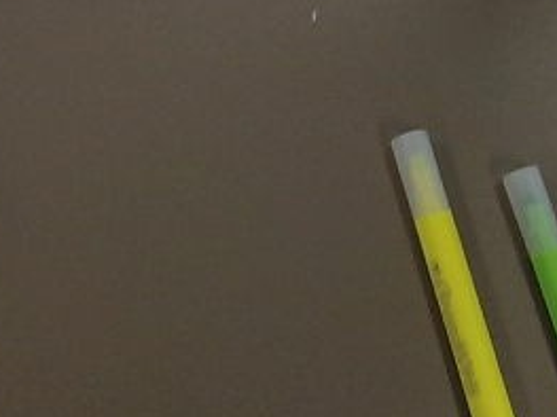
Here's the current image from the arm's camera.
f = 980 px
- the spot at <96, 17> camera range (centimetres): 39.9
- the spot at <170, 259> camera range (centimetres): 39.1
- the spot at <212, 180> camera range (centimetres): 39.6
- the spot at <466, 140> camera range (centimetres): 41.0
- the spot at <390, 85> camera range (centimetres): 40.9
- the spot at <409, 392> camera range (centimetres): 39.7
